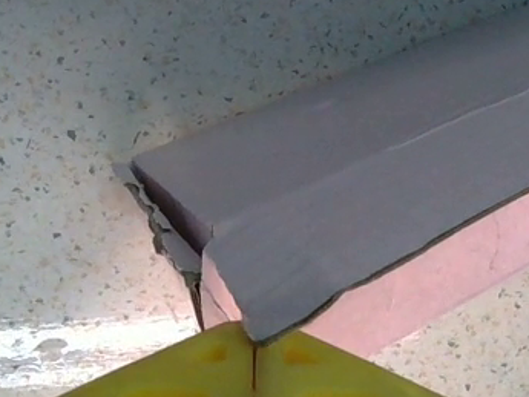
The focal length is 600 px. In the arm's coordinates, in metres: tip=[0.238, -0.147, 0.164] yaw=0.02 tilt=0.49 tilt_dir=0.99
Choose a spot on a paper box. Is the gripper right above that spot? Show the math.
Paper box: at (344, 212)
Spot straight below the gripper: (147, 198)
Gap right in the picture ≈ 0.014 m
Gap up in the picture ≈ 0.023 m, after correcting for the viewing angle (in raw pixels, the point is below the landing spot)
Picture right, in the arm's axes = (cos(yaw), sin(yaw)) = (cos(0.02), sin(0.02)) = (1.000, 0.020)
Picture up, in the arm's axes = (-sin(yaw), cos(yaw)) = (-0.020, 1.000)
Move = gap right · picture right + gap up · picture up = 0.014 · (1.000, 0.020) + 0.023 · (-0.020, 1.000) = (0.014, 0.023) m
Goal = tip + move = (0.238, -0.147) + (0.014, 0.023) = (0.252, -0.124) m
Distance to move = √(0.014² + 0.023²) = 0.027 m
Lined up (within 0.02 m)? 0.027 ≥ 0.02, so no
